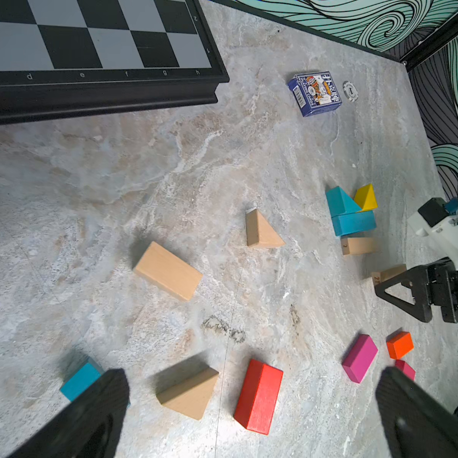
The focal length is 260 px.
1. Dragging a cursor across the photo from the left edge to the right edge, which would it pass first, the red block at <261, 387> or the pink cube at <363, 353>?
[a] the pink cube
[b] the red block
[b]
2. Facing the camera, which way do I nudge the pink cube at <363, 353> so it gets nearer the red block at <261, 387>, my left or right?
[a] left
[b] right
[b]
